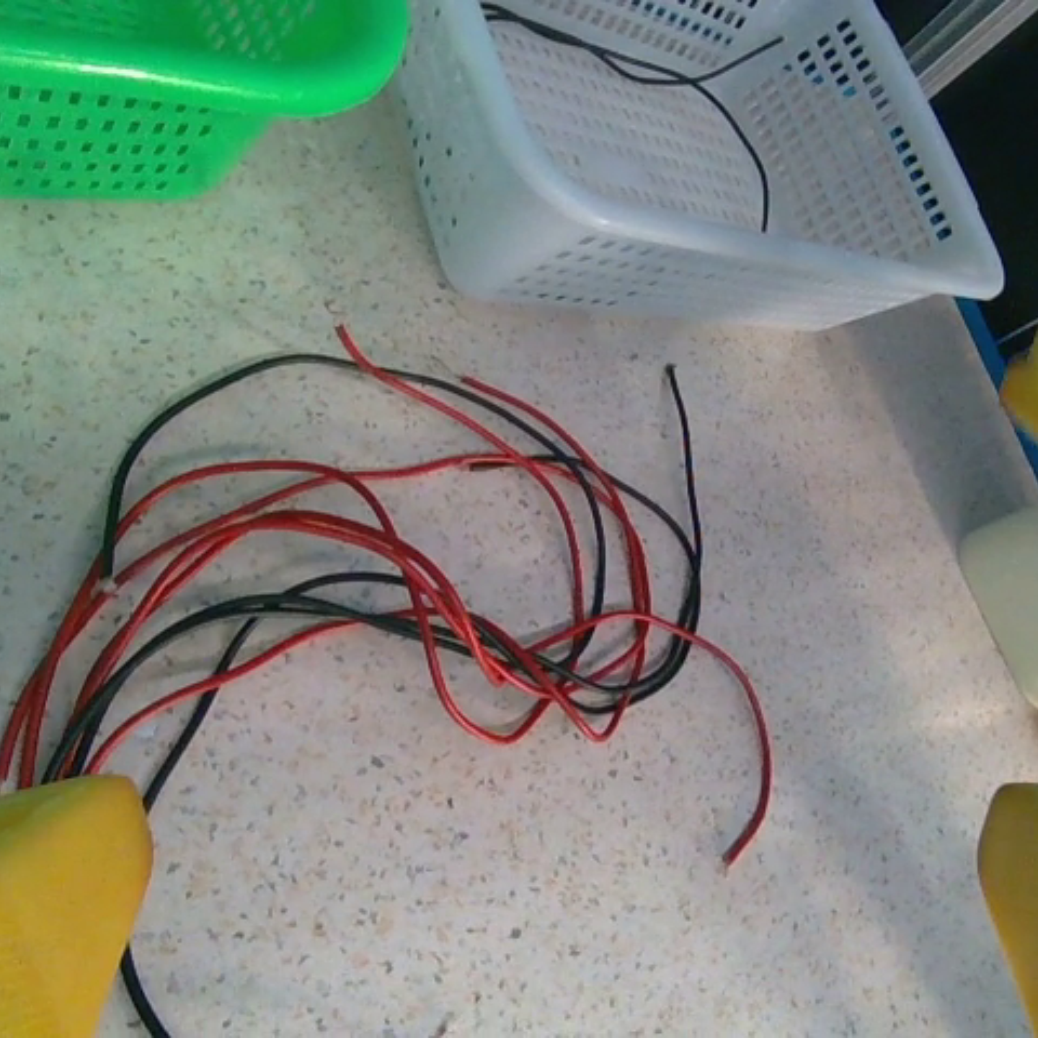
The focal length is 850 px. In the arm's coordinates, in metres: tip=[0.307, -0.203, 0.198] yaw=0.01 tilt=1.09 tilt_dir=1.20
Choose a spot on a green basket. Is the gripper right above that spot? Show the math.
Green basket: at (27, 98)
Spot straight below the gripper: (172, 908)
Error right in the image ~ -0.092 m
Error up in the image ~ 0.183 m
Image right, in the arm's axes = (cos(yaw), sin(yaw)) = (cos(0.01), sin(0.01)) = (1.000, 0.010)
Image up, in the arm's axes = (-sin(yaw), cos(yaw)) = (-0.010, 1.000)
Move = error right * image right + error up * image up = -0.092 * (1.000, 0.010) + 0.183 * (-0.010, 1.000) = (-0.094, 0.182) m
New position = tip + move = (0.307, -0.203) + (-0.094, 0.182) = (0.213, -0.021) m
Distance to move = sqrt((-0.094)**2 + 0.182**2) = 0.205 m
Lined up (within 0.02 m)? 0.205 >= 0.02, so no
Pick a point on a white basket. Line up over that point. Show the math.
White basket: at (552, 189)
Spot straight below the gripper: (172, 908)
Error right in the image ~ 0.047 m
Error up in the image ~ 0.206 m
Image right, in the arm's axes = (cos(yaw), sin(yaw)) = (cos(0.01), sin(0.01)) = (1.000, 0.010)
Image up, in the arm's axes = (-sin(yaw), cos(yaw)) = (-0.010, 1.000)
Move = error right * image right + error up * image up = 0.047 * (1.000, 0.010) + 0.206 * (-0.010, 1.000) = (0.045, 0.206) m
New position = tip + move = (0.307, -0.203) + (0.045, 0.206) = (0.352, 0.003) m
Distance to move = sqrt(0.045**2 + 0.206**2) = 0.211 m
Lined up before the move (within 0.02 m)? 0.211 >= 0.02, so no
